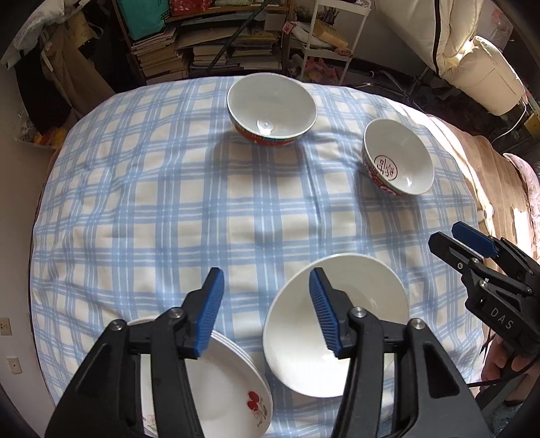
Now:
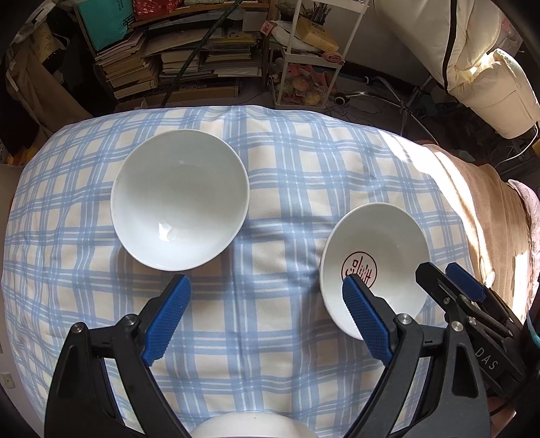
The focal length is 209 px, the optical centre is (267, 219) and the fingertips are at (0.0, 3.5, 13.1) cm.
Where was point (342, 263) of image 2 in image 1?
[373, 160]
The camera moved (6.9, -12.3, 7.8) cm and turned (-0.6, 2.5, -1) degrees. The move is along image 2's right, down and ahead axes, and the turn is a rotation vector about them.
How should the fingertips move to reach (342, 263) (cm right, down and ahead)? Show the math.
Same point in image 1: (373, 160)
Lens distortion: too large to triangulate
Depth by eye ≈ 18.2 cm
Right of the camera ≈ 6.9 cm
Down from the camera ≈ 4.1 cm
Offset = (right, down, depth) − fingertips = (6.9, 4.1, 18.2) − (0.0, 3.5, 13.1) = (6.9, 0.6, 5.1) cm
Between the fingers? no
